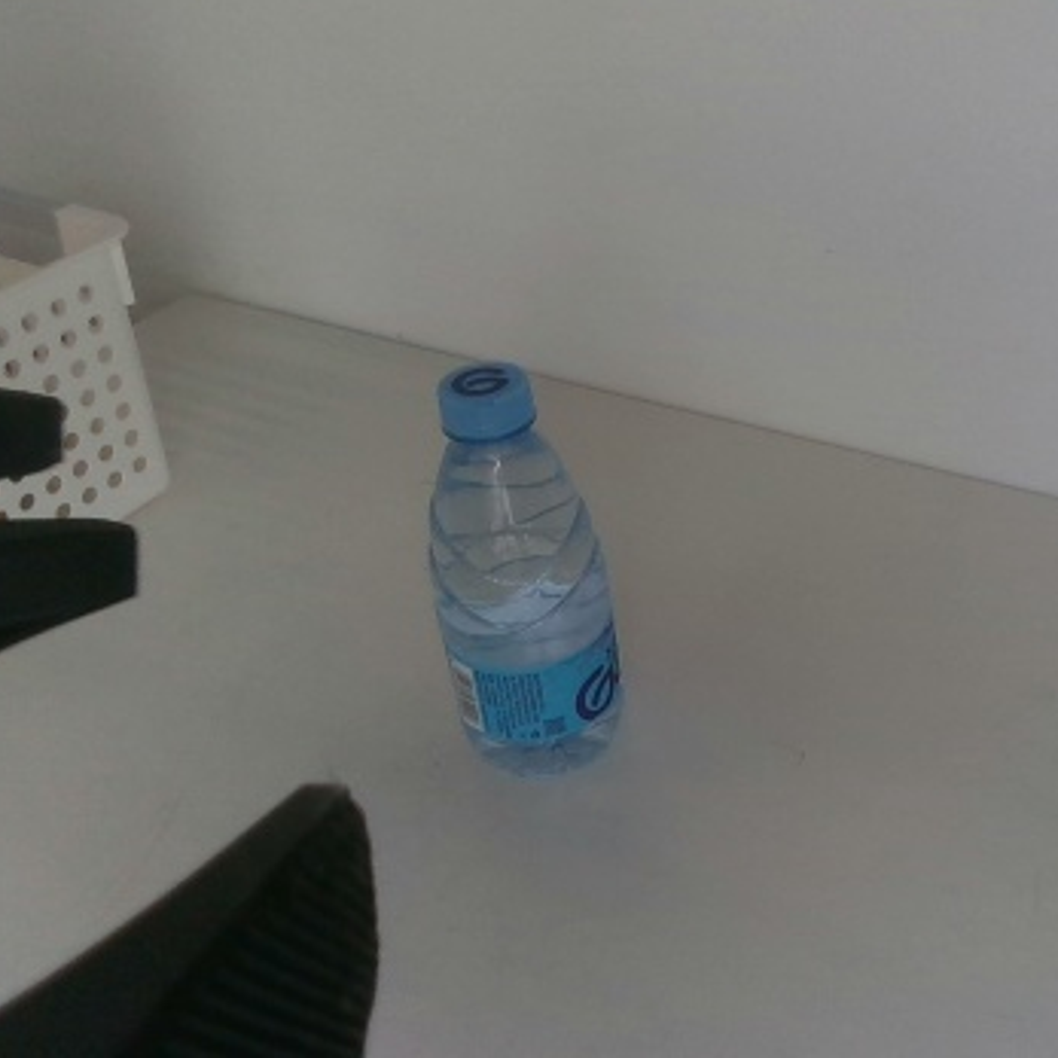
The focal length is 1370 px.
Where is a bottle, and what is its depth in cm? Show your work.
Position in the image: (529, 583)
Opposite edges: (432, 583), (603, 549)
Size in pixels = √((603 - 432)² + (583 - 549)²) = 174 px
Actual size ≈ 6.3 cm
Depth = focal length · actual size / size in pixels = 1370 · 6.3 / 174 = 49.6 cm
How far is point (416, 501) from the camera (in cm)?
71.4
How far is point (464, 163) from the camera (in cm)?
73.4
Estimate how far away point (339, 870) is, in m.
0.109
